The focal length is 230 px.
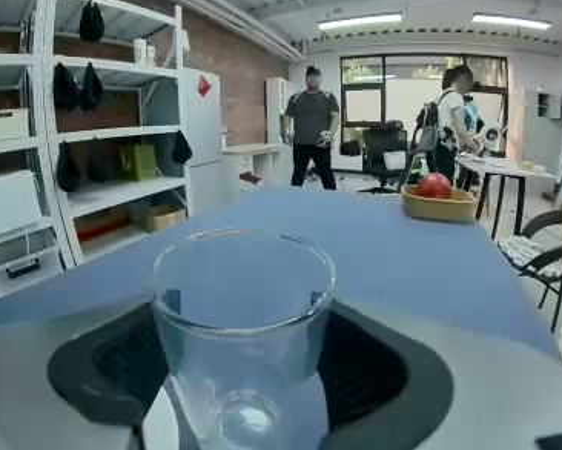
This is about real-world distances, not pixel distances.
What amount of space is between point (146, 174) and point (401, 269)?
184.0 cm

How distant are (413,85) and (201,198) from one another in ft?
14.938

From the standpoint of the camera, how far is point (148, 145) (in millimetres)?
1553

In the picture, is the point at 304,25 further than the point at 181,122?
Yes

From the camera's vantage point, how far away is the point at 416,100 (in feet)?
12.823

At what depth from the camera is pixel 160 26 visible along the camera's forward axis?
121.5cm

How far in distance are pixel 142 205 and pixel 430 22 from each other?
5231mm

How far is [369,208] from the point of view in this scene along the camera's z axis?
592 millimetres

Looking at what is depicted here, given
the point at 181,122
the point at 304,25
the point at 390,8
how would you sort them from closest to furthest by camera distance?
the point at 181,122, the point at 390,8, the point at 304,25

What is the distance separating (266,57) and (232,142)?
196.0 cm

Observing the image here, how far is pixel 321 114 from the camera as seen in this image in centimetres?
232.8

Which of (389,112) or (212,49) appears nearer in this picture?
(212,49)

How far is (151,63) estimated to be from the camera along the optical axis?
3.905 ft

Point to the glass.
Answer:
(244,309)

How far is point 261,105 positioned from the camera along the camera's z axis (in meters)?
3.696

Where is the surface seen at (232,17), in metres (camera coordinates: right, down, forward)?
(-0.532, -2.596, 2.159)

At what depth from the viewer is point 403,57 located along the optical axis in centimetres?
367.0

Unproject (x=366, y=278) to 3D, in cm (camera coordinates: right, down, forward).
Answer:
(12.0, 7.7, 33.0)
